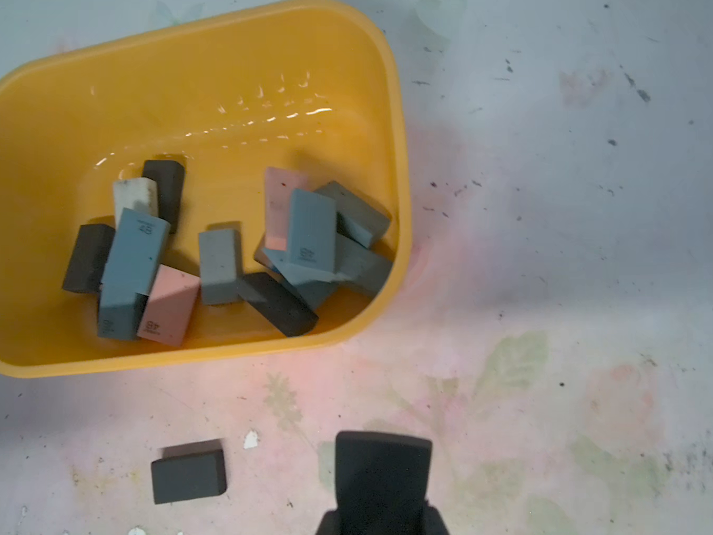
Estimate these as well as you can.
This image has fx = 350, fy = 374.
Prompt: Between the blue-grey eraser at (141,235) and the image centre, which has the larger pixel x-coordinate, the centre or the object?
Options: the object | the centre
Response: the centre

Prompt: Suppose a toy car drives from the dark grey eraser at (95,235) straight to the photo's right side. Does it have to cross the middle of the photo?
Options: yes | no
Response: yes

Prompt: Say the blue-grey eraser at (141,235) is blown rightward. Does it drift toward the middle or the edge of the image?
Options: the middle | the edge
Response: the middle

